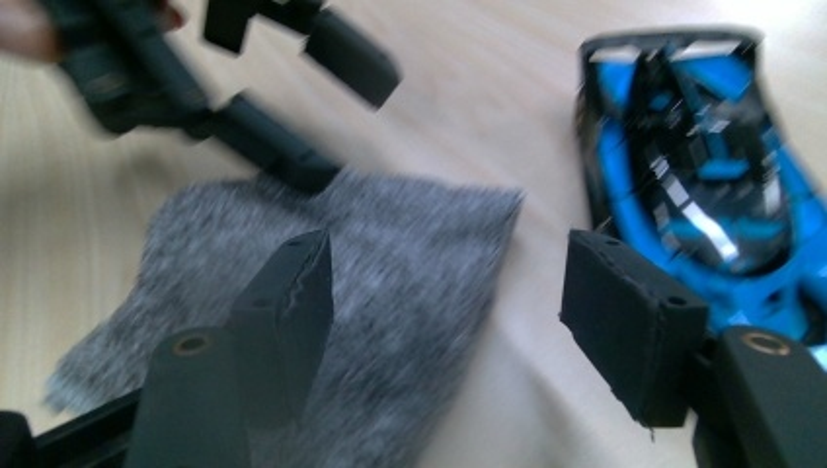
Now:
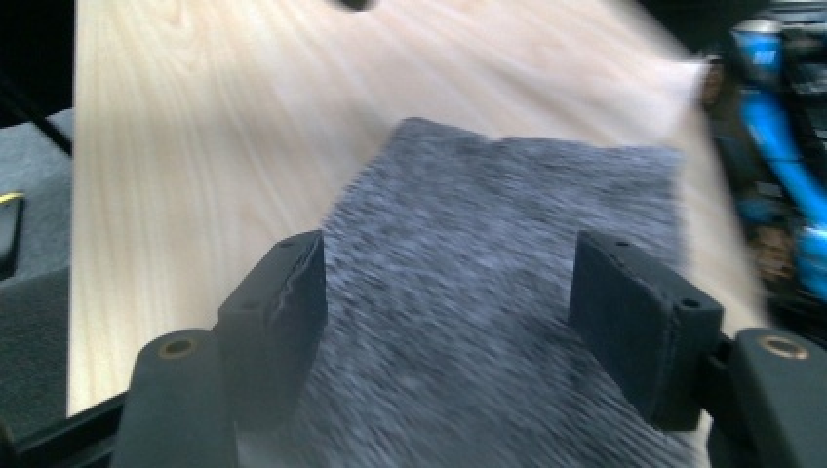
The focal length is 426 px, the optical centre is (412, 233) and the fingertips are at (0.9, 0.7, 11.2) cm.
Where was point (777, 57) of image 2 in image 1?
[628, 89]
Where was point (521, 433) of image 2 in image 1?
out of view
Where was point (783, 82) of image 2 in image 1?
[629, 116]
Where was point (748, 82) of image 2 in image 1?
[603, 115]
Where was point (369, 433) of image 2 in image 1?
out of view
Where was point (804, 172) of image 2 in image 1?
[638, 211]
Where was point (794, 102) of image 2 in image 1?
[637, 138]
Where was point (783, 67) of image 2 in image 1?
[631, 100]
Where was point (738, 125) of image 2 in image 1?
[592, 159]
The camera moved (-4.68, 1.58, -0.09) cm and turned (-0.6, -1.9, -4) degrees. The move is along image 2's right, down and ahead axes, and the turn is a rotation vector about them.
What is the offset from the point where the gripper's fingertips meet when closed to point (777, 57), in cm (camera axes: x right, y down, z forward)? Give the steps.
Same point in image 1: (628, 89)
Lens distortion: small
With the camera's turn undone = (628, 89) rotated by (0.6, 1.9, 4) degrees = (657, 98)
Disparity in x = 657 − 777 = -120 px
Pixels from centre = 657 − 412 = 245 px
Depth = (focal length × move right − pixels from centre × move ahead) ÷ disparity = (426 × (-4.68) − 245 × (-0.09)) ÷ (-120) = (-1993.68 − (-22.05)) ÷ (-120) = -1971.63 ÷ (-120) = 16.4 cm
Right of the camera ≈ 14.2 cm
Down from the camera ≈ -6.9 cm
From the fingertips = (right, down, depth) − fingertips = (14.2, -6.9, 16.4) − (0.9, 0.7, 11.2) = (13.3, -7.6, 5.2) cm
Is that point where the fingertips would close? no
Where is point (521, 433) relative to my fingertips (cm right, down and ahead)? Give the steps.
Same point in image 1: out of view, so can't triangulate
Depth ≈ 9.7 cm
Right of the camera = (x − centre x) × depth ÷ focal length = (521 − 412) × 9.7 ÷ 426 = 2.5 cm
Down from the camera = (y − centre y) × depth ÷ focal length = (433 − 233) × 9.7 ÷ 426 = 4.6 cm
From the fingertips = (right, down, depth) − fingertips = (2.5, 4.6, 9.7) − (0.9, 0.7, 11.2) = (1.6, 3.9, -1.5) cm
Is that point where the fingertips would close? no
